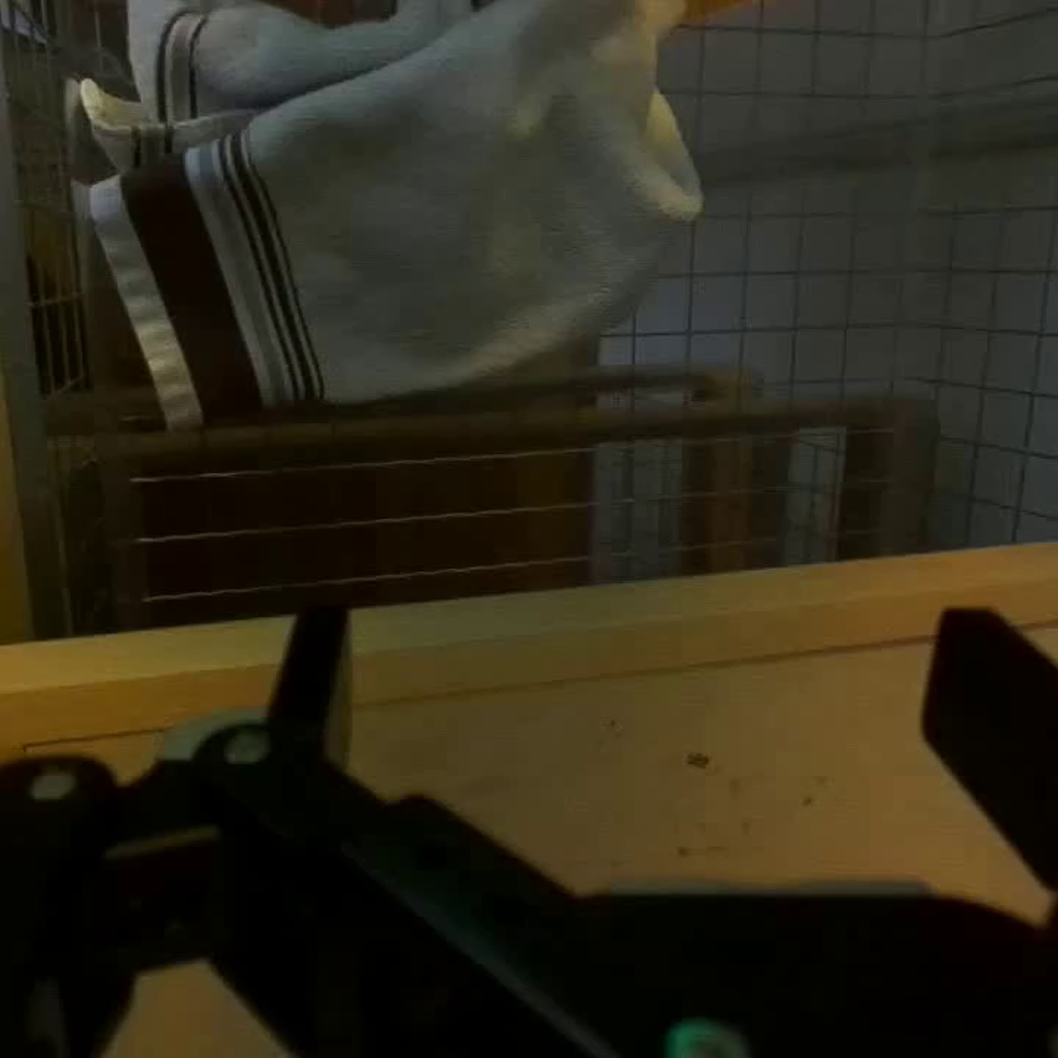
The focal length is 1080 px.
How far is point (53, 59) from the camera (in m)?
0.445
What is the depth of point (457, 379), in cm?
55.8
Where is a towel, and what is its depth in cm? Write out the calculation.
Location: (394, 207)
Endpoints: (92, 219), (694, 173)
Size in the image = √((694 − 92)² + (219 − 173)²) = 604 px
True size ≈ 29.0 cm
Depth = focal length × true size ÷ size in the image = 1080 × 29.0 ÷ 604 = 51.9 cm
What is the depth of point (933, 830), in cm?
35.6
